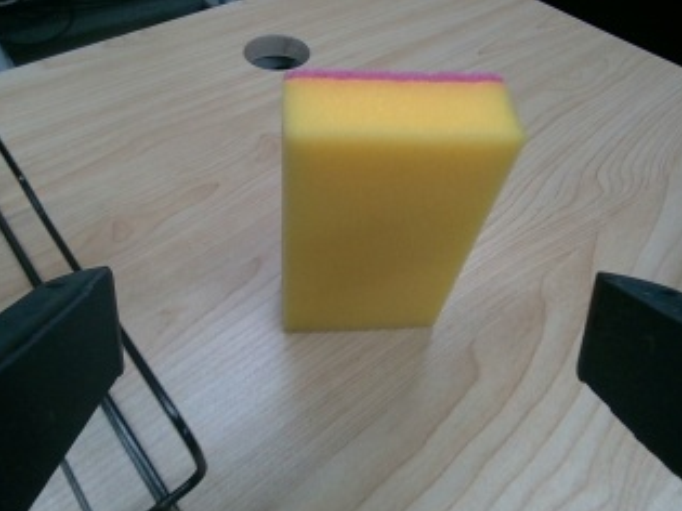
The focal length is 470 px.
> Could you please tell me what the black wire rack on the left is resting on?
The black wire rack is on the wooden table.
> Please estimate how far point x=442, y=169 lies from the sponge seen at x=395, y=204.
Just about 1.8 centimetres.
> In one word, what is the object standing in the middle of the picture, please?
Sponge
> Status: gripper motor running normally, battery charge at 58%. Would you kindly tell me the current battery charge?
The battery charge is 58%.
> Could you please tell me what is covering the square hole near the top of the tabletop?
The hole in the tabletop is actually round, and nothing is covering it.
